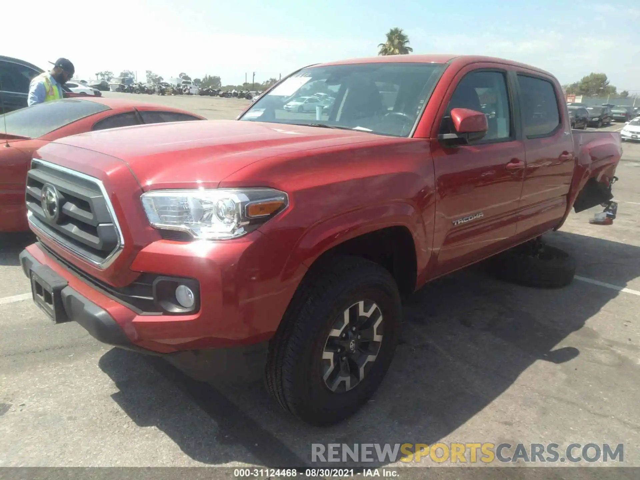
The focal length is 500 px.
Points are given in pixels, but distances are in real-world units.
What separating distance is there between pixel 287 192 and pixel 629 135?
32.3m

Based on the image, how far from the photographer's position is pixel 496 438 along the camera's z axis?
2.66m

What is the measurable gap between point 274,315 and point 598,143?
4390 mm

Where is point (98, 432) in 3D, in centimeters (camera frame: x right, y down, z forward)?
(-111, 96, 251)

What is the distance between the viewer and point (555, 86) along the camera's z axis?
464 centimetres

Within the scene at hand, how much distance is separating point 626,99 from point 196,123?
70717 millimetres

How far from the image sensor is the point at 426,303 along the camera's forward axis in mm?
4363

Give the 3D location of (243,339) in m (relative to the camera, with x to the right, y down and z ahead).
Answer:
(-0.33, 0.42, 2.13)

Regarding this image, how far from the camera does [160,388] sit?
114 inches

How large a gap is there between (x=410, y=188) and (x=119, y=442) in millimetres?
1970

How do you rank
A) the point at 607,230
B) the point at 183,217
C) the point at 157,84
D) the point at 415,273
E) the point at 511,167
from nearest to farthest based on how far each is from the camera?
1. the point at 183,217
2. the point at 415,273
3. the point at 511,167
4. the point at 607,230
5. the point at 157,84

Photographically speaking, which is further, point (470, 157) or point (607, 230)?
point (607, 230)

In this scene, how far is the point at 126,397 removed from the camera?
111 inches

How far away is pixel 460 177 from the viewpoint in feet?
10.3

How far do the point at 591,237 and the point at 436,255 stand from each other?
4.87 m

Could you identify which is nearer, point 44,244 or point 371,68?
point 44,244

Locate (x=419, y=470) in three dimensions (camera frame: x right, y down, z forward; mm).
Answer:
(479, 1104, 2406)

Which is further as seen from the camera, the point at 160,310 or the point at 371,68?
the point at 371,68

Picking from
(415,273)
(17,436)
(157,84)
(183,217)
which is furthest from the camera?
(157,84)

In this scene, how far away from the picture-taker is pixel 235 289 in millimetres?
2014

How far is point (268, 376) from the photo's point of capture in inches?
95.3

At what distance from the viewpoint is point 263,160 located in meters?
2.23

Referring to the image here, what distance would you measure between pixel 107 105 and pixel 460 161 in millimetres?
3780
